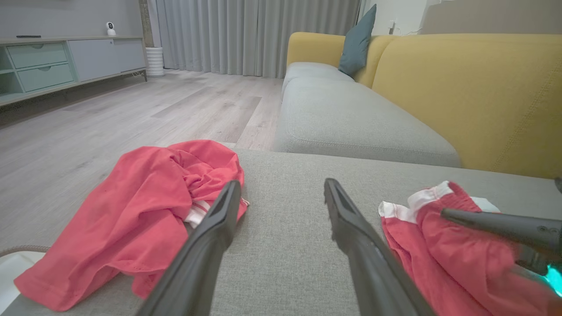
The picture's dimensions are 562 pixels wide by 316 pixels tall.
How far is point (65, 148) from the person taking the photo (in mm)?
1122

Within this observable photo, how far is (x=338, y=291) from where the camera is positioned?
7.94 inches

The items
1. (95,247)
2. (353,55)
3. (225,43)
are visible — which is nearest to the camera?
(95,247)

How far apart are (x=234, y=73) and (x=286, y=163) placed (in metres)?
3.626

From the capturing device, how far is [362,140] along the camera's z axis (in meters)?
0.626

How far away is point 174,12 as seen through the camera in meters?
3.183

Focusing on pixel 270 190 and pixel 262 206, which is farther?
pixel 270 190

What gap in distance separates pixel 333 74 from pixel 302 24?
208.3 cm

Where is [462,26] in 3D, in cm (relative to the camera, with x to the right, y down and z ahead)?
(99.7, -77.4, 111.4)

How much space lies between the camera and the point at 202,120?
1.608 m

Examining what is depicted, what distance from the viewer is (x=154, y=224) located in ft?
0.723

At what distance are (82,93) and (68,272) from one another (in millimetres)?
2642

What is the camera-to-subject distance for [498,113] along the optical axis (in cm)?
56.7

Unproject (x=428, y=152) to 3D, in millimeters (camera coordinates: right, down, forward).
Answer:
(433, -44, 620)

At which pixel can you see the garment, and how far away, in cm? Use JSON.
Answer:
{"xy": [416, 245], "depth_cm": 22.4}

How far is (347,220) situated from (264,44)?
3.849 meters

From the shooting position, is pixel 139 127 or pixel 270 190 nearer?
pixel 270 190

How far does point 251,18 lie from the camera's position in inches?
125.63
